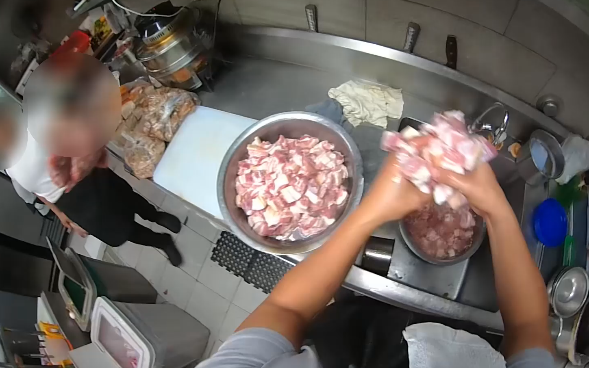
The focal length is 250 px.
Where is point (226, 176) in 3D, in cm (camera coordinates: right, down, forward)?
(-18.9, -2.0, 68.3)

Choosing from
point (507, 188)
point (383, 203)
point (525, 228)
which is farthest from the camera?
point (507, 188)

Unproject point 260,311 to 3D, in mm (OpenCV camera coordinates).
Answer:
(-59, 207, 367)

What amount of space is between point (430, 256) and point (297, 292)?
0.692m

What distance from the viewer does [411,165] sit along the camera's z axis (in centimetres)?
31.1

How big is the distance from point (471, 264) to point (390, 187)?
879mm

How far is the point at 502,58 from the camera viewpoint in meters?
0.495

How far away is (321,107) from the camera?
0.820 metres

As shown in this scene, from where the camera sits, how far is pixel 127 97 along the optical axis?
0.820 metres

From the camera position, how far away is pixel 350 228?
0.361 meters

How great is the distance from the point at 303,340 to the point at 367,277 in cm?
30.6

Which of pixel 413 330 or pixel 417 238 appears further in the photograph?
pixel 417 238

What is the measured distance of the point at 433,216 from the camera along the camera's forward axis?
0.869 m

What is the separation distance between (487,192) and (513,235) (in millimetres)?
83

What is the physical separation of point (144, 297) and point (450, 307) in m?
2.239

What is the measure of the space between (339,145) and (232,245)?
46.35 inches

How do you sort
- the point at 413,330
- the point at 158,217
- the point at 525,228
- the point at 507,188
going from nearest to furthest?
the point at 413,330 → the point at 525,228 → the point at 507,188 → the point at 158,217

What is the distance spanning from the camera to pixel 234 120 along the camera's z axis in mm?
906

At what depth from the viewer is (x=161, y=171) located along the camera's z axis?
0.871 meters

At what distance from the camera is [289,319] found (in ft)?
1.197

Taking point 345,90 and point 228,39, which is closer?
point 345,90

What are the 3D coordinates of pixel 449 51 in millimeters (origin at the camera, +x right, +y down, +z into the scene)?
(442, -387, 549)

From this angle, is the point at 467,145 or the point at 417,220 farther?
the point at 417,220
